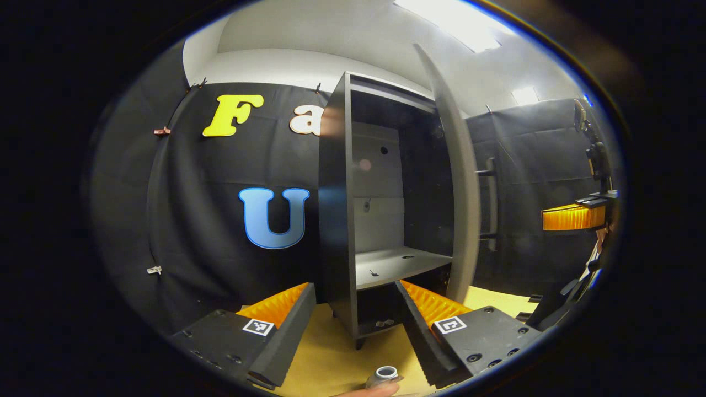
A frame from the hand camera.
<question>I want to know how far the dark cabinet seen at (333, 220) is from the surface at (419, 133).</question>
<answer>52.5 cm</answer>
<question>So which is further, the surface at (419, 133) or the dark cabinet seen at (333, 220)?</question>
<answer>the surface at (419, 133)</answer>
<question>is the surface at (464, 134) behind the surface at (313, 195) depth-wise
Yes or no?</question>
<answer>no</answer>
<question>Camera distance of the surface at (316, 100)?</question>
<answer>88.4 cm</answer>
<question>Distance from camera to the surface at (372, 108): does it exceed 41 cm? Yes or no?</question>
<answer>yes</answer>
